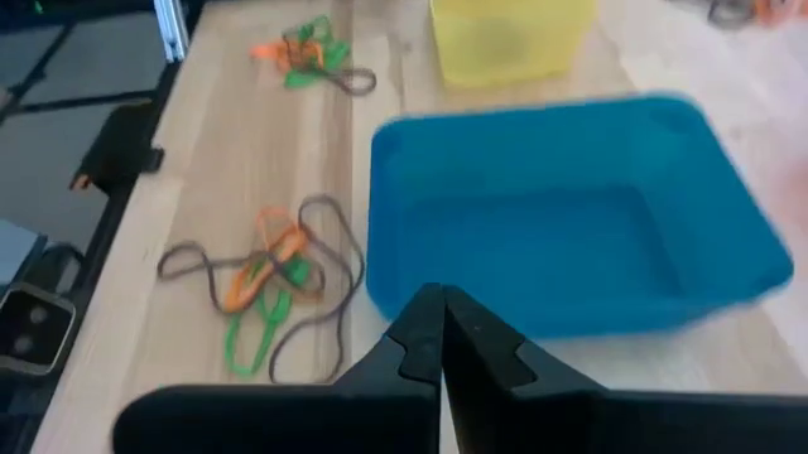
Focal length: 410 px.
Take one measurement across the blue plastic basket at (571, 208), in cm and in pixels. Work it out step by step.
True size ≈ 18.5 cm
Edges: (368, 238), (754, 204)
Apparent size = √((754 − 368)² + (238 − 204)²) = 387 px
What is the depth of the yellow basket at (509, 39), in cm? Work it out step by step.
True size ≈ 11.5 cm
Edges: (437, 43), (578, 43)
Apparent size = 578 − 437 = 141 px
Distance = focal length × true size / apparent size = 410 × 11.5 / 141 = 33.4 cm
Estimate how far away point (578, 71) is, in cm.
35.4
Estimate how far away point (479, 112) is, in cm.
24.1
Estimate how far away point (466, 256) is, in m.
0.268
